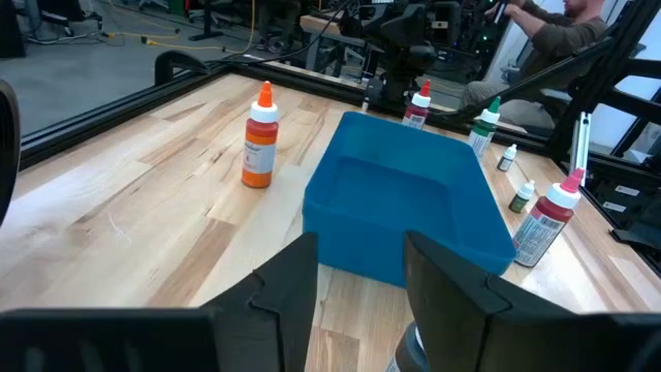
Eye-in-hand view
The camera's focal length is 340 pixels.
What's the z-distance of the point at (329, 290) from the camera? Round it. around 0.29 metres
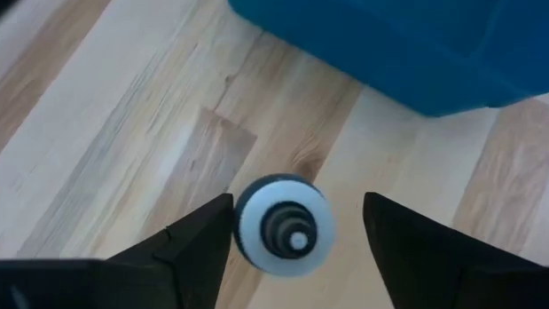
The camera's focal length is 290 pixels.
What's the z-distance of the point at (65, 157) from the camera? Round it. around 0.18 metres
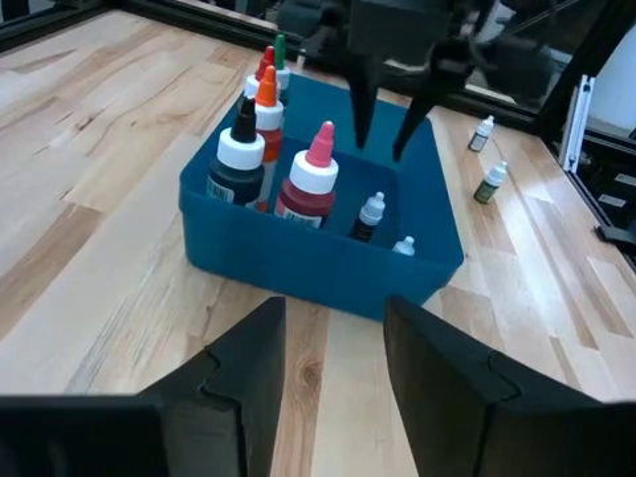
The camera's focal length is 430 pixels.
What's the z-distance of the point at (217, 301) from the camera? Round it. around 0.28 metres
